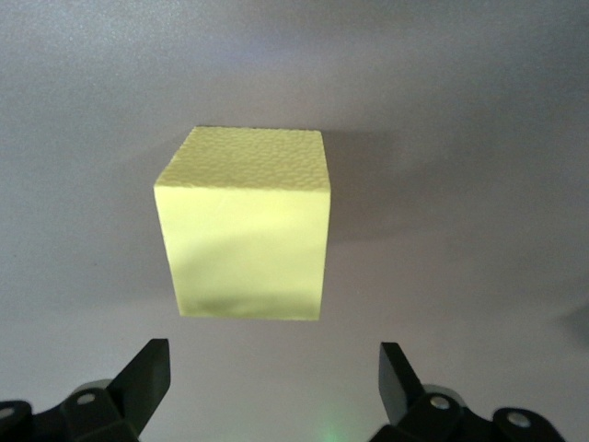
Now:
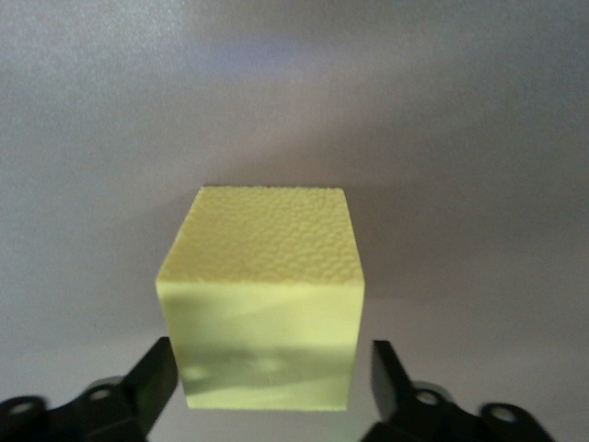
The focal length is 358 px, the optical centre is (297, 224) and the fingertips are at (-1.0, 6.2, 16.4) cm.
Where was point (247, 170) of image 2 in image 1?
[236, 112]
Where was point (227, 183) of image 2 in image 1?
[218, 125]
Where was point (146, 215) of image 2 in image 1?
[144, 154]
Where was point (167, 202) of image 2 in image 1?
[163, 141]
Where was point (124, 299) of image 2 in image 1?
[123, 236]
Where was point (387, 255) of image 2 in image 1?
[361, 196]
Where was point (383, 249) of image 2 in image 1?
[357, 189]
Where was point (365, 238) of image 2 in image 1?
[339, 178]
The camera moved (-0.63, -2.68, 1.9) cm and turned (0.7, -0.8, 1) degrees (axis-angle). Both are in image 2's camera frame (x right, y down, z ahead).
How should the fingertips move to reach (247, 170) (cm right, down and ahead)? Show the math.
Match in image 1: (236, 112)
Lens distortion: small
Corrected for the turn = (236, 112) rotated by (-0.7, 0.8, -1) degrees = (239, 118)
Shift in y = 118 - 170 = -52 px
Pixels from centre = 118 - 224 = -106 px
Depth = (focal length * move down - pixels from centre * move ahead) / shift = (358 * (-2.68) - (-106) * 1.9) / (-52) = (-959.44 - (-201.4)) / (-52) = -758.04 / (-52) = 14.6 cm
Right of the camera = (x - centre x) * depth / focal length = (247 - 297) * 14.6 / 358 = -2.0 cm
Down from the camera = (y - centre y) * depth / focal length = (170 - 224) * 14.6 / 358 = -2.2 cm
Offset = (right, down, depth) - fingertips = (-2.0, -2.2, 14.6) - (-1.0, 6.2, 16.4) = (-1.0, -8.4, -1.8) cm
Would closing now pinch that exact spot? no
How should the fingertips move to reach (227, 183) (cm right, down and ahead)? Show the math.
Match in image 1: (218, 125)
Lens distortion: small
Corrected for the turn = (218, 125) rotated by (-0.7, 0.8, -1) degrees = (222, 131)
Shift in y = 131 - 183 = -52 px
Pixels from centre = 131 - 224 = -93 px
Depth = (focal length * move down - pixels from centre * move ahead) / shift = (358 * (-2.68) - (-93) * 1.9) / (-52) = (-959.44 - (-176.7)) / (-52) = -782.74 / (-52) = 15.1 cm
Right of the camera = (x - centre x) * depth / focal length = (227 - 297) * 15.1 / 358 = -3.0 cm
Down from the camera = (y - centre y) * depth / focal length = (183 - 224) * 15.1 / 358 = -1.7 cm
Offset = (right, down, depth) - fingertips = (-3.0, -1.7, 15.1) - (-1.0, 6.2, 16.4) = (-2.0, -7.9, -1.3) cm
Would closing now pinch that exact spot? no
